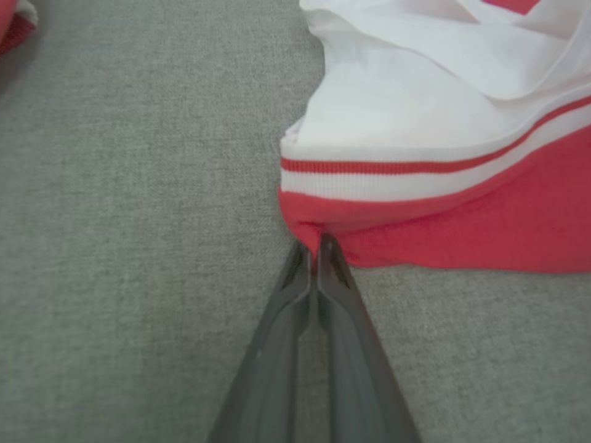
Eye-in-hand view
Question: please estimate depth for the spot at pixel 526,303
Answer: 0.093 meters.

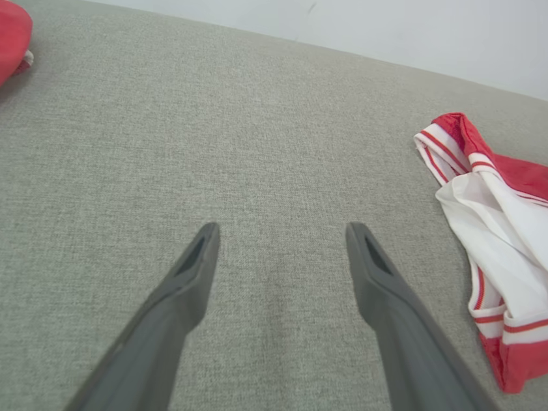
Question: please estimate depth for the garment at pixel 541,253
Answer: 0.184 meters.

